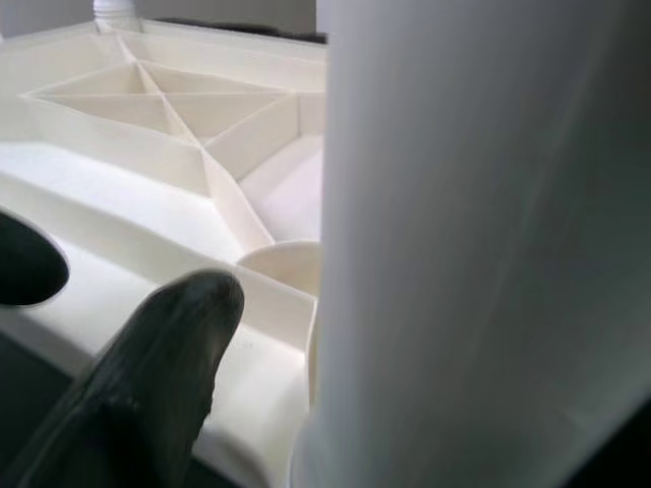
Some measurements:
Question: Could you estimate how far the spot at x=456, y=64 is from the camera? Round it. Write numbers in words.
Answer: Six centimetres

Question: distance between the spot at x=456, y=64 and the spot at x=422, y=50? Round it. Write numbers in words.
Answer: One centimetre

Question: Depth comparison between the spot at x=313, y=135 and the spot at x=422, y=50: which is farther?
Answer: The spot at x=313, y=135

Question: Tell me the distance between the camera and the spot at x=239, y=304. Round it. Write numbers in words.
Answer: Eight centimetres

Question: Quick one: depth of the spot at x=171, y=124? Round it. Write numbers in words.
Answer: Twenty-five centimetres

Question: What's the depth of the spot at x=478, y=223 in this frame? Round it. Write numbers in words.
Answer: Six centimetres

